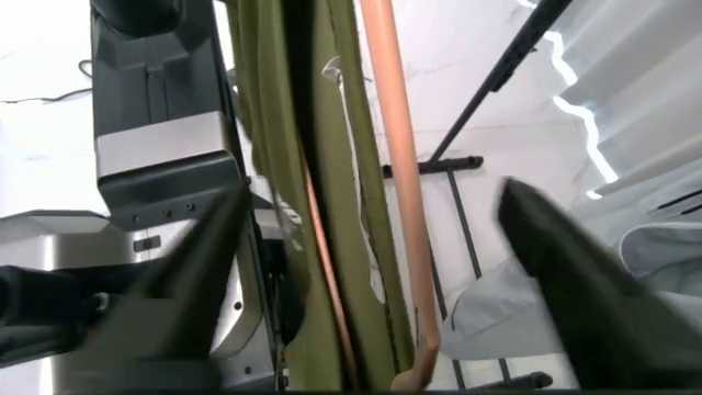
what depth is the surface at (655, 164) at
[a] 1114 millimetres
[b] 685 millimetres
[a] 1114 millimetres
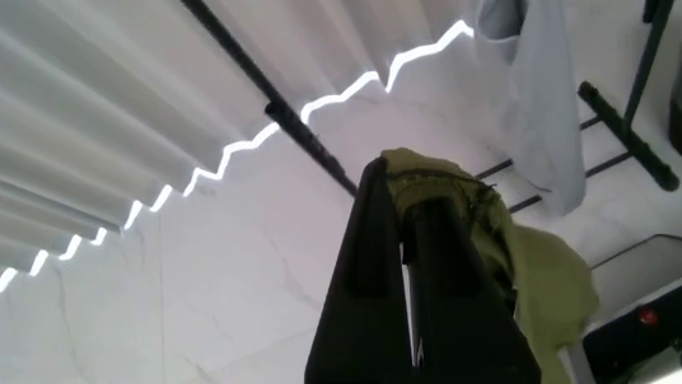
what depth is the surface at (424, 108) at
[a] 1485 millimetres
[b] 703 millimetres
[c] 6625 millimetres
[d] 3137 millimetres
[a] 1485 millimetres
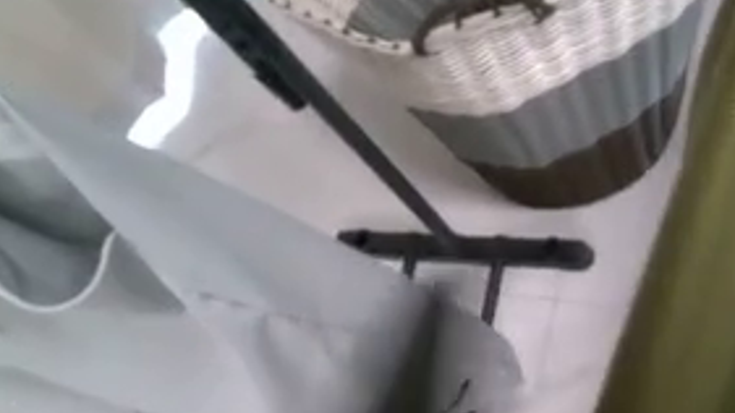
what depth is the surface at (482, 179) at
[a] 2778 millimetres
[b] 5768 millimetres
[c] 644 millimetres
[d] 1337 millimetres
[d] 1337 millimetres
